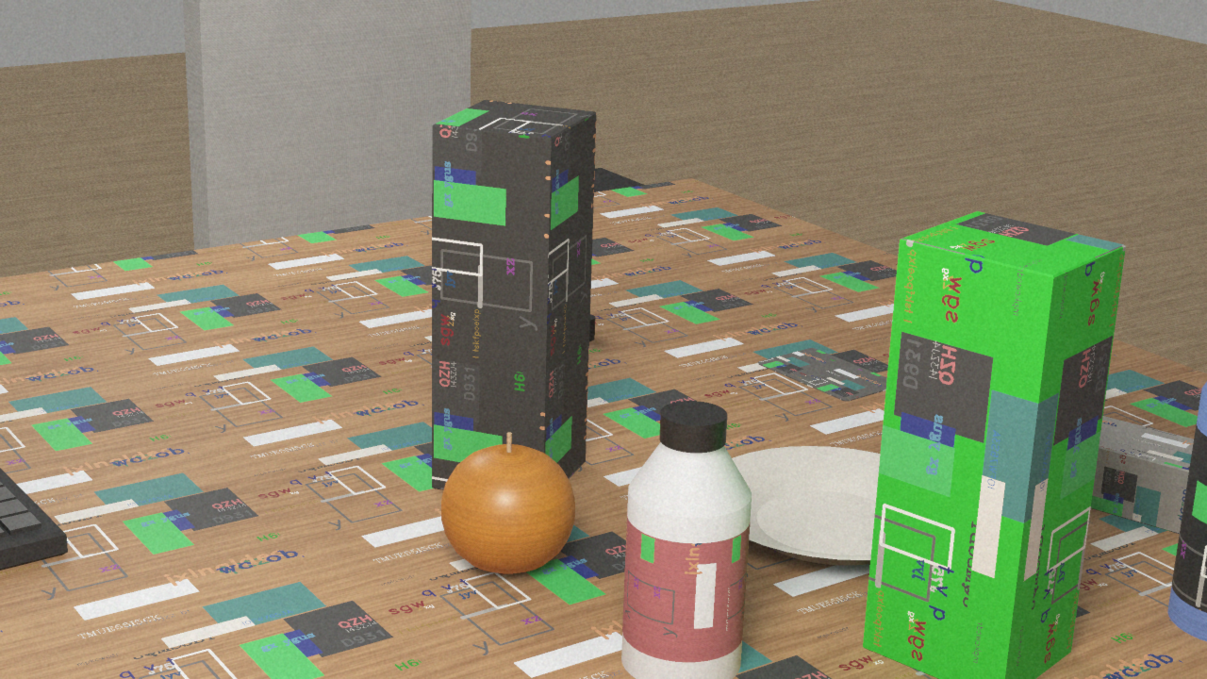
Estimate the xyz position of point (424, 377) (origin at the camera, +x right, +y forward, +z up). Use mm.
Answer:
(-117, 1190, -25)

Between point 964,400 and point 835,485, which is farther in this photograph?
point 835,485

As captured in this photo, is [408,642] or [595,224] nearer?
[408,642]

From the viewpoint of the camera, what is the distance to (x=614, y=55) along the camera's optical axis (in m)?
5.683

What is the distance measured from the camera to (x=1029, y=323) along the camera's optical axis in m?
0.766

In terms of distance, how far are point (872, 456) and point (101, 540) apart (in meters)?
0.432

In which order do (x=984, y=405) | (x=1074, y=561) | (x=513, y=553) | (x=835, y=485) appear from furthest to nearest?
(x=835, y=485), (x=513, y=553), (x=1074, y=561), (x=984, y=405)

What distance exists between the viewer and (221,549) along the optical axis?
945 millimetres

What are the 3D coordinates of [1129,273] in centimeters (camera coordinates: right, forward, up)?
(106.1, 365.3, 13.2)

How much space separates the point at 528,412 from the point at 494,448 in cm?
6.8

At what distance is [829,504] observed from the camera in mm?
1014

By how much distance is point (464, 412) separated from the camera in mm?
1002

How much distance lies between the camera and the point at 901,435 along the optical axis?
82.4cm

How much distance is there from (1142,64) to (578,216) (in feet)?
17.062

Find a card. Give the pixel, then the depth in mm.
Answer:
(827, 373), 1218 mm

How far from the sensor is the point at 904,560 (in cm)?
83.9

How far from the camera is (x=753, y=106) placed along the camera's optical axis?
16.537ft

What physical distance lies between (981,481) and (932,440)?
0.094 feet
